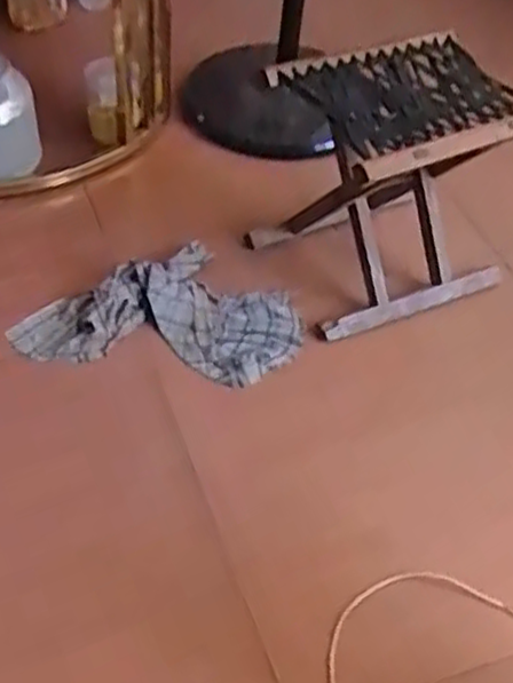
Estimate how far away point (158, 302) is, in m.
1.179
